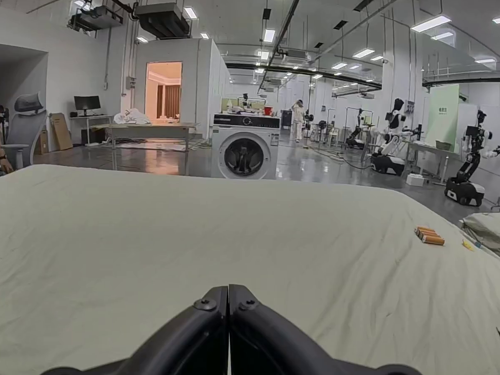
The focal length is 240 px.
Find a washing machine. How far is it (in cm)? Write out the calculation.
Position in the image: (243, 140)
Edge pixels: (212, 145), (277, 148)
Apparent size = sqrt((277 - 212)^2 + (148 - 145)^2) = 65 px
Actual size ≈ 57.0 cm
Distance from the camera = focal length * actual size / apparent size = 240 * 57.0 / 65 = 210.5 cm
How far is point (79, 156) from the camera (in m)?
4.048
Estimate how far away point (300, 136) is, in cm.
704.8
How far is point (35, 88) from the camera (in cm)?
388.6
